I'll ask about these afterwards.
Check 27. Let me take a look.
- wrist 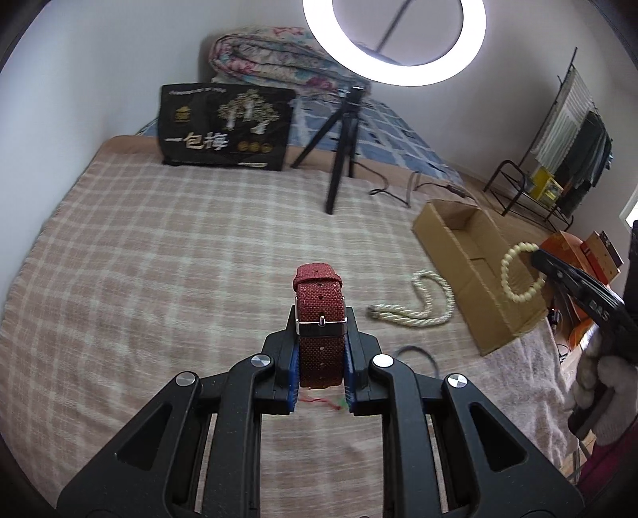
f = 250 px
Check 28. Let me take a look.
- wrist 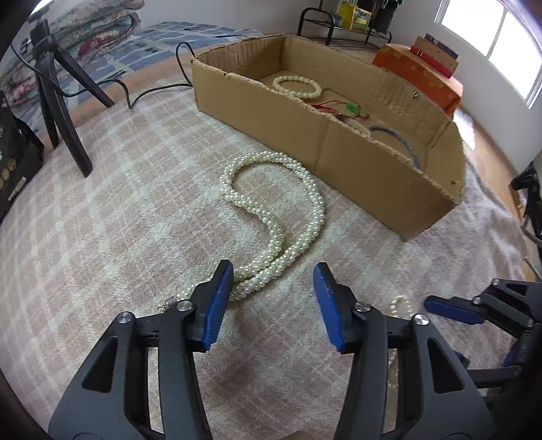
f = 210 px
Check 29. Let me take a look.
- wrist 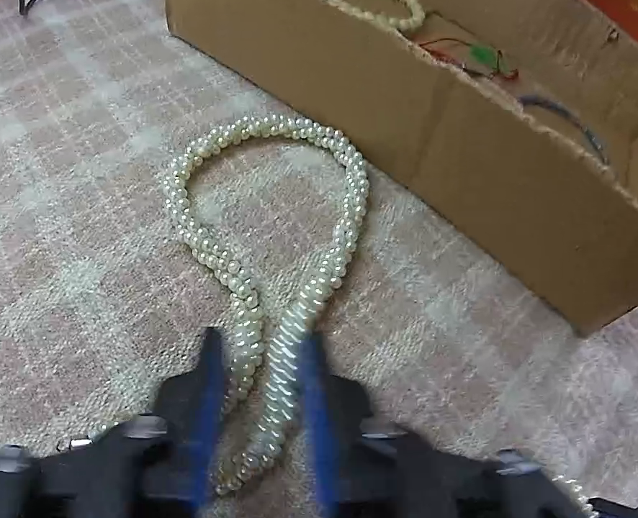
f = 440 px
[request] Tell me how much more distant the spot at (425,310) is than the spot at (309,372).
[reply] around 4.1 cm
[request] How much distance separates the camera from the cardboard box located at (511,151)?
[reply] around 12.5 cm
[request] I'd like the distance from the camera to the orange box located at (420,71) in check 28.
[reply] around 89.3 cm
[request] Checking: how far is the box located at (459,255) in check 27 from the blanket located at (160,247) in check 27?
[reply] around 38.7 cm
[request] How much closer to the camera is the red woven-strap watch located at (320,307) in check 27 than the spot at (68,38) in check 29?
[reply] 9.2 cm
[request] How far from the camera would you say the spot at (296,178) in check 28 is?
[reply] around 16.3 cm
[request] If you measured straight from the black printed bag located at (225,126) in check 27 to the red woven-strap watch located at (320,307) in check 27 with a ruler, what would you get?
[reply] around 36.8 cm
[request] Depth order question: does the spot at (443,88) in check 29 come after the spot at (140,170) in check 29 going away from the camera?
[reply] no
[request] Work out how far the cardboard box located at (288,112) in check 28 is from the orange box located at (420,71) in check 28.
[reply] around 155.0 cm
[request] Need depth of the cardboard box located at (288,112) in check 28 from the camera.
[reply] around 12.8 cm
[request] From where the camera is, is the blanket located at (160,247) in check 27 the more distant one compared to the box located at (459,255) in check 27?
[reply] no
